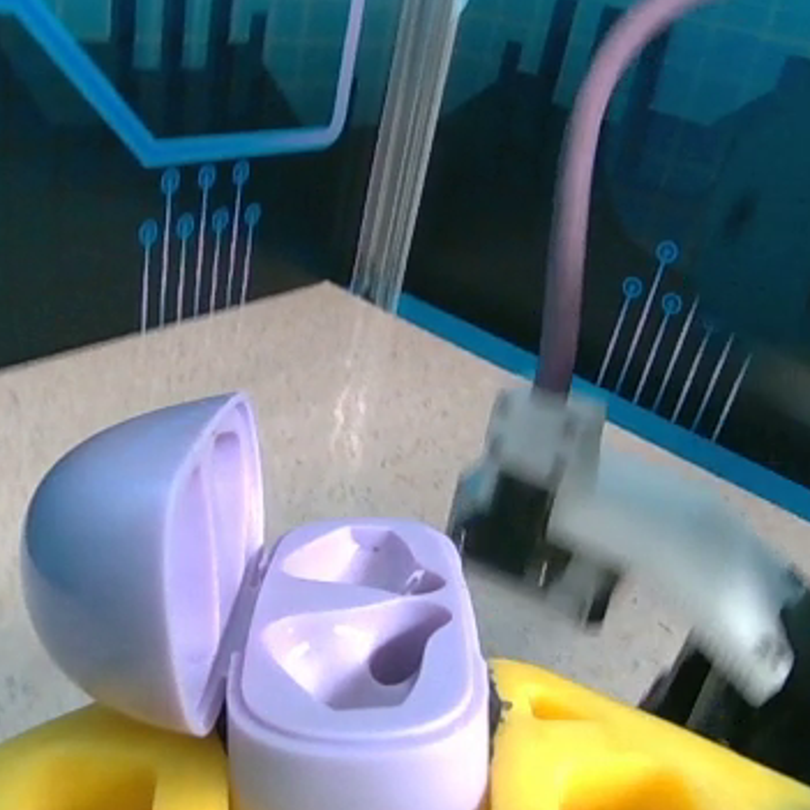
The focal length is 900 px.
the lid at (144, 531) how wide
(Unit: inches)
0.7 in

Length of the straight line joining the charging case at (333, 640) and the lid at (144, 531) (inches)?
0.7 in

Could you estimate how far the charging case at (333, 640) is from the camera (inches)?
2.8 in

